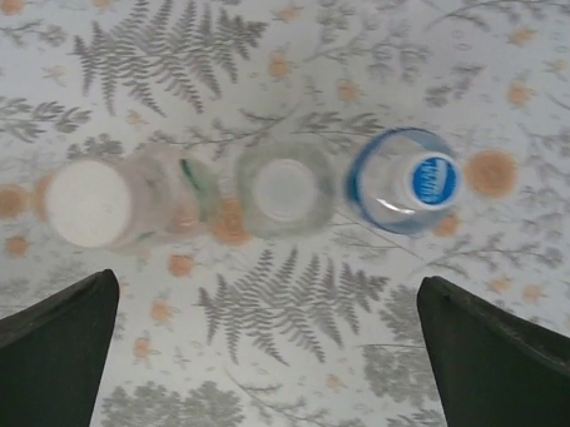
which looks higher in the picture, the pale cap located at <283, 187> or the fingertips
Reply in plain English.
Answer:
The pale cap located at <283, 187> is higher in the picture.
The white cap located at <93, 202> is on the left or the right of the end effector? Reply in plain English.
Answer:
Looks like left.
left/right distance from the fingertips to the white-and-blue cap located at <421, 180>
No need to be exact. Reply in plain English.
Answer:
That's 8 cm right.
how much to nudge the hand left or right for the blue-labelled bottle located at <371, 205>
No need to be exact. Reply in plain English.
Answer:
Looks like 6 cm right.
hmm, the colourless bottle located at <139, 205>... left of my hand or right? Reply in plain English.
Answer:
Confirmed: left.
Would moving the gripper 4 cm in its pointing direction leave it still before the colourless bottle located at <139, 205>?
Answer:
yes
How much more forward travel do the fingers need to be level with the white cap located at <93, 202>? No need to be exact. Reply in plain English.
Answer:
6 cm or so.
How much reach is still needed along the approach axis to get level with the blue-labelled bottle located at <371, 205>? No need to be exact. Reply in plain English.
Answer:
I'd say 11 cm.
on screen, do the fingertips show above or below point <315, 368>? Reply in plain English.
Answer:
In the 2D image, the fingertips are above point <315, 368>.
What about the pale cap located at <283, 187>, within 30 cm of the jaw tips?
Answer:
yes
